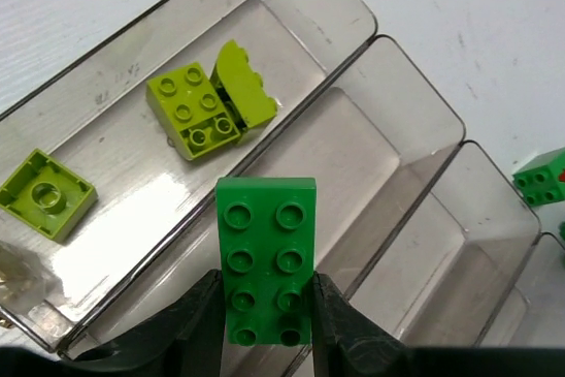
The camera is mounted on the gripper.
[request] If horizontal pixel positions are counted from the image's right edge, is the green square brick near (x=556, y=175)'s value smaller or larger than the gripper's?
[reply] smaller
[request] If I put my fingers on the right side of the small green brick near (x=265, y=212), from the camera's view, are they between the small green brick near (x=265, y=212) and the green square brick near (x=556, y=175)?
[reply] yes
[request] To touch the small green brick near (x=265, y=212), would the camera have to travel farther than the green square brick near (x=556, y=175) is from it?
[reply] no
